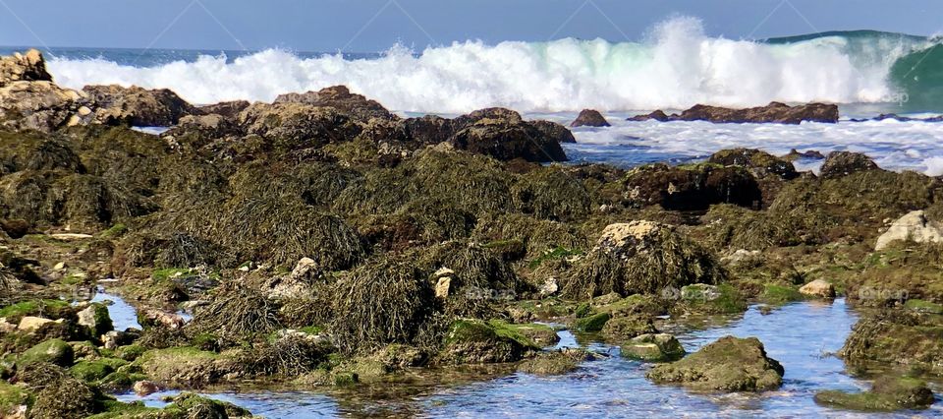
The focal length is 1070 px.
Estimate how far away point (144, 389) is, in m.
9.680
